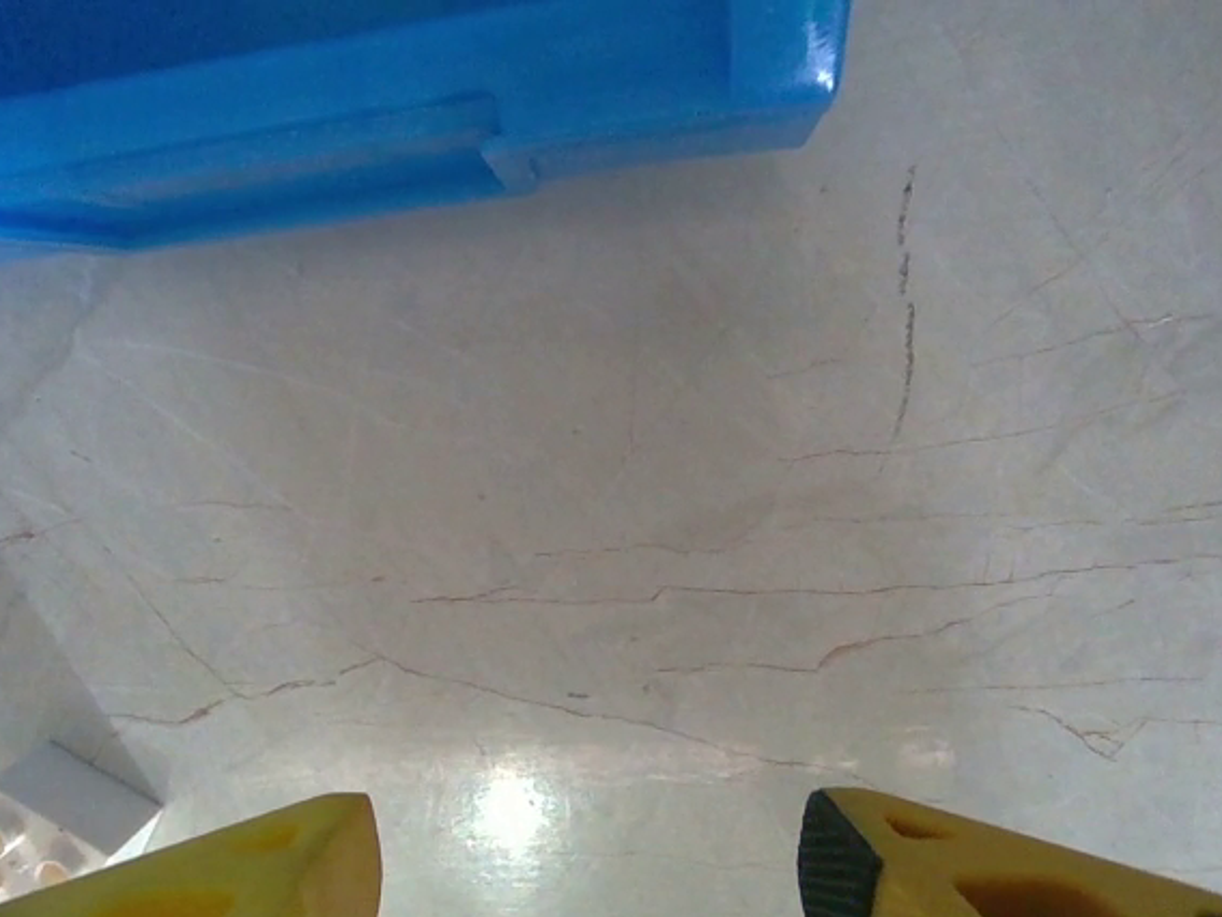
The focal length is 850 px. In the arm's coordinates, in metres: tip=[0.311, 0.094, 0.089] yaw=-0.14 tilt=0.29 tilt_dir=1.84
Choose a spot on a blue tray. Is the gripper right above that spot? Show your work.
Blue tray: pixel (330, 128)
Where the gripper would land: (635, 620)
Error right in the picture ≈ -0.034 m
Error up in the picture ≈ 0.080 m
Picture right, in the arm's axes = (cos(yaw), sin(yaw)) = (cos(-0.14), sin(-0.14)) = (0.990, -0.140)
Picture up, in the arm's axes = (-sin(yaw), cos(yaw)) = (0.140, 0.990)
Move = error right * picture right + error up * picture up = -0.034 * (0.990, -0.140) + 0.080 * (0.140, 0.990) = (-0.022, 0.084) m
Target = tip + move = (0.311, 0.094) + (-0.022, 0.084) = (0.289, 0.178) m
Distance to move = sqrt((-0.022)^2 + 0.084^2) = 0.087 m
Lined up (within 0.02 m)? 0.087 >= 0.02, so no
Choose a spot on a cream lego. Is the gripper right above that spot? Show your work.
Cream lego: pixel (26, 819)
Where the gripper would land: (635, 620)
Error right in the picture ≈ -0.129 m
Error up in the picture ≈ -0.042 m
Picture right, in the arm's axes = (cos(yaw), sin(yaw)) = (cos(-0.14), sin(-0.14)) = (0.990, -0.140)
Picture up, in the arm's axes = (-sin(yaw), cos(yaw)) = (0.140, 0.990)
Move = error right * picture right + error up * picture up = -0.129 * (0.990, -0.140) + (-0.042) * (0.140, 0.990) = (-0.134, -0.024) m
Target = tip + move = (0.311, 0.094) + (-0.134, -0.024) = (0.177, 0.070) m
Distance to move = sqrt((-0.134)^2 + (-0.024)^2) = 0.136 m
Lined up (within 0.02 m)? 0.136 >= 0.02, so no
